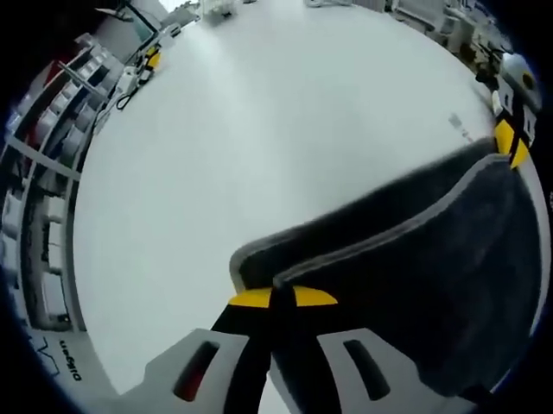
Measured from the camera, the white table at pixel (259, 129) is 167 millimetres away.
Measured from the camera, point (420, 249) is 99 millimetres away.
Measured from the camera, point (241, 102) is 186 millimetres away.
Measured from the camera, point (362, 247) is 108 millimetres away.
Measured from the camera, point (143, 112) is 281 millimetres away.
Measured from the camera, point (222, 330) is 61 millimetres away.
